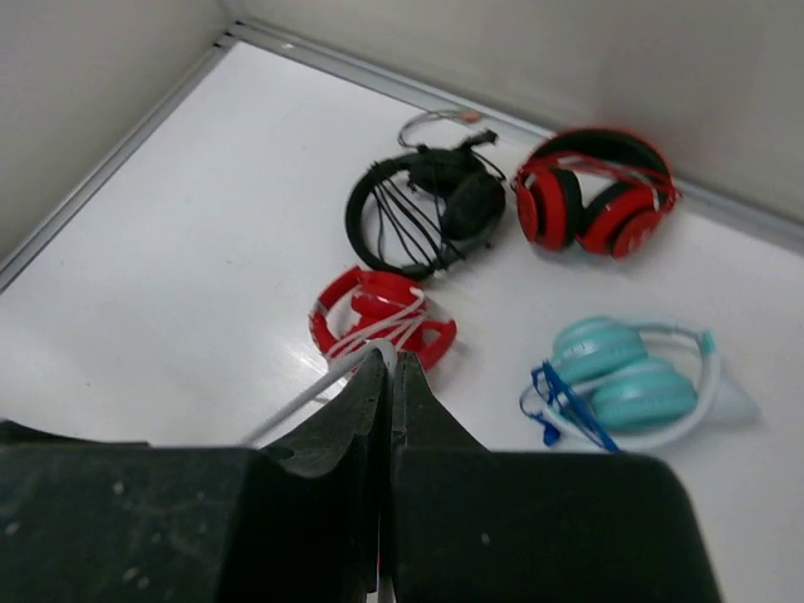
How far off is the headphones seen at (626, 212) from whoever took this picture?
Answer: About 48.3 cm
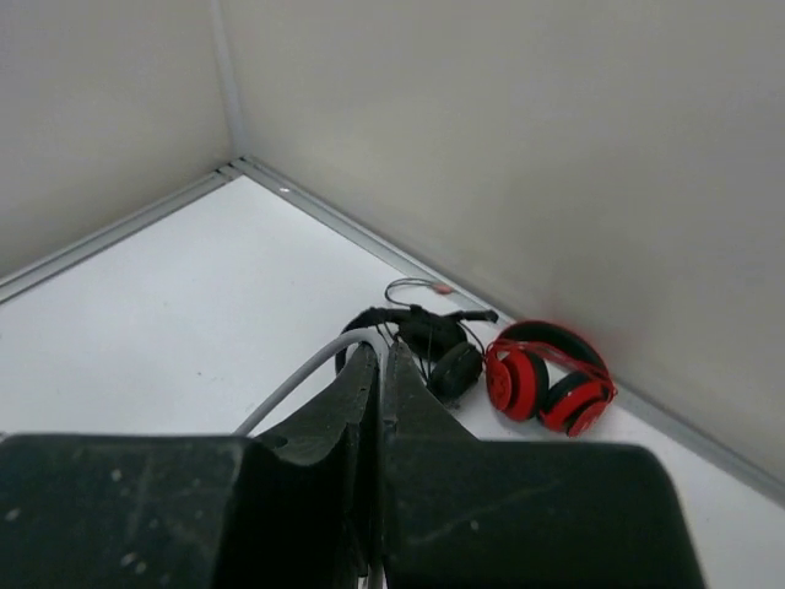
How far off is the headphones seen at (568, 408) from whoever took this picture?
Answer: About 56.6 cm
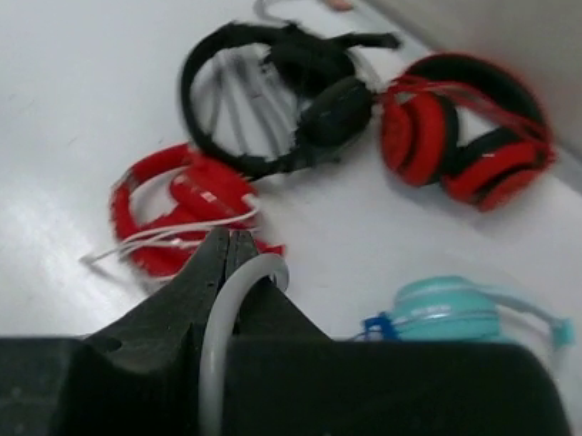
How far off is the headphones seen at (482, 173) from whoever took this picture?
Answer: About 48.4 cm
